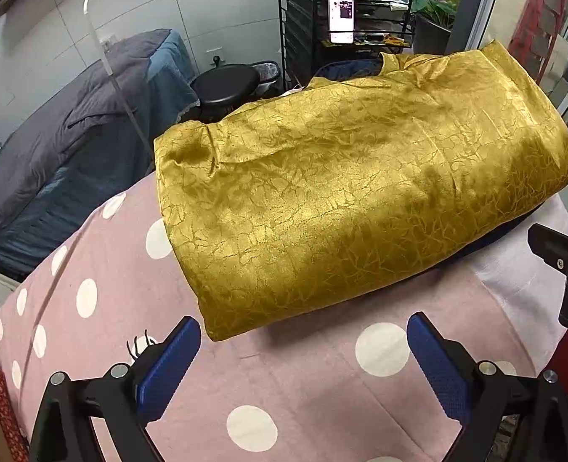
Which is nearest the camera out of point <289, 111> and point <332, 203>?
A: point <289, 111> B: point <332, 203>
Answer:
B
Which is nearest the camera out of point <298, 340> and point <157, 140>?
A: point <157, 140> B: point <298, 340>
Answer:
A
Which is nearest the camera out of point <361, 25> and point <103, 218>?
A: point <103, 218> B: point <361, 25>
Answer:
A
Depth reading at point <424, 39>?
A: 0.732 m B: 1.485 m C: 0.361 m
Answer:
B
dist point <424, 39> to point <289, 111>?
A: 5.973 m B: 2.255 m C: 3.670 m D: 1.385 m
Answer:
B
